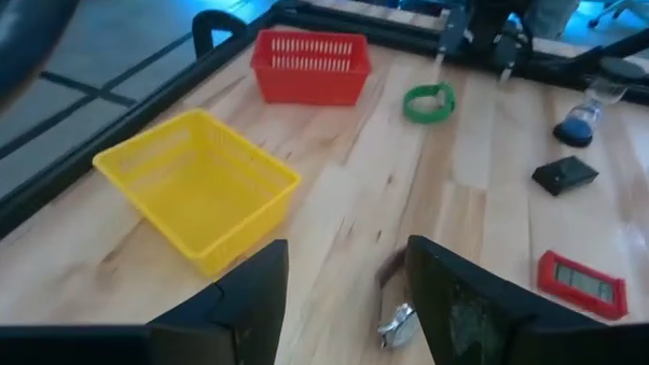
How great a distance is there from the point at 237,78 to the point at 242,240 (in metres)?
0.316

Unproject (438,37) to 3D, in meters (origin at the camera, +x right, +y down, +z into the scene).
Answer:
(0.201, -0.258, 0.625)

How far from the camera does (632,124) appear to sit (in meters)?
0.497

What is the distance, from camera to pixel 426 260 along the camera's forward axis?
0.293 feet

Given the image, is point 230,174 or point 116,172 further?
point 230,174

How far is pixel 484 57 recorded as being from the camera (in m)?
0.568

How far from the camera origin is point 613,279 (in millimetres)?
298

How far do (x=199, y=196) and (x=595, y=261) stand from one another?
0.386m

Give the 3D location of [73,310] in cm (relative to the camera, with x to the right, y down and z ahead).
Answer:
(-19.5, 10.0, 26.4)

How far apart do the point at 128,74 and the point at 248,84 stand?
2023mm

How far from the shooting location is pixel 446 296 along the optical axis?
0.079 m

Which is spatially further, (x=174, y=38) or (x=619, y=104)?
(x=174, y=38)

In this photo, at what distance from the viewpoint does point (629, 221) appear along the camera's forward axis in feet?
1.202

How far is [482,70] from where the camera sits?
0.582 metres

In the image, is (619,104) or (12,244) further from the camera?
(619,104)

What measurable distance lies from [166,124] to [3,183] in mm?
1669

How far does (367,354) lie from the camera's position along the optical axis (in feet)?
0.840

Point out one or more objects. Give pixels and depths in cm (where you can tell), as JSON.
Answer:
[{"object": "wristwatch", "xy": [397, 323], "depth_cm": 26.3}, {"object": "red rectangle", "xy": [581, 283], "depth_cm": 29.6}, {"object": "green ring", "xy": [430, 103]}]
